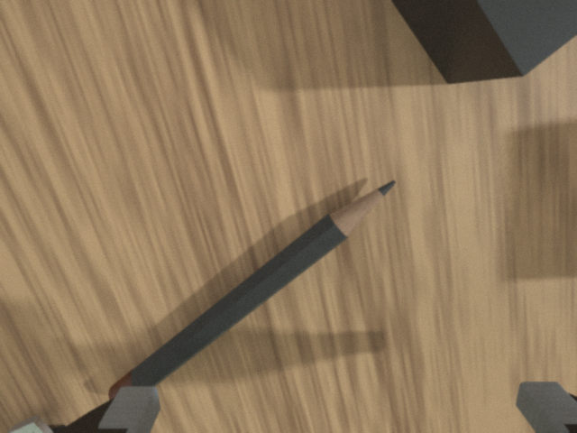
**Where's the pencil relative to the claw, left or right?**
left

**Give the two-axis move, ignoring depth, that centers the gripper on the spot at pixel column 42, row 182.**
left by 8.7 centimetres; up by 5.4 centimetres

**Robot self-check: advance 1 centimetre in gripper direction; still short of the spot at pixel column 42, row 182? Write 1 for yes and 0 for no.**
1

